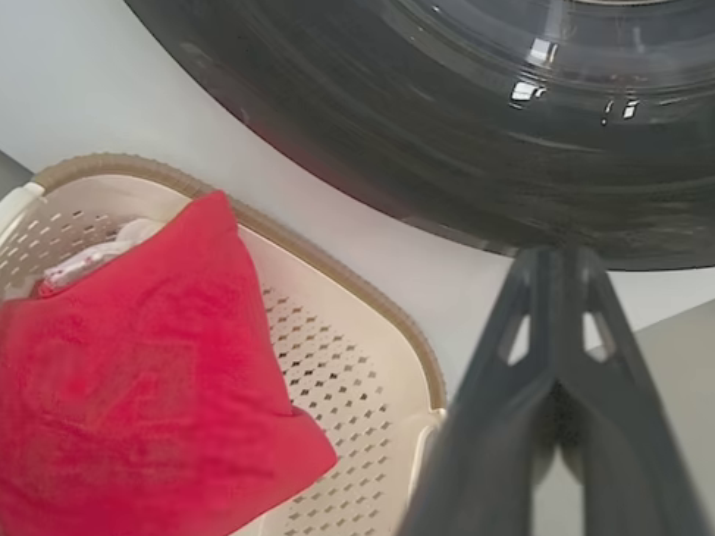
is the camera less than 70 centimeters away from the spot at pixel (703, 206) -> yes
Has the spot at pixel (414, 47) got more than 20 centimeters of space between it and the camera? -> yes
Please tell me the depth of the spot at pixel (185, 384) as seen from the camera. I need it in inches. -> 16.1
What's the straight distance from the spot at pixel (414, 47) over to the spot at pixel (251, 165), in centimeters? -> 14.6
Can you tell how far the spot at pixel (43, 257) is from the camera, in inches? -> 16.6
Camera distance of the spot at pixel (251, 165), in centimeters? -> 45.6
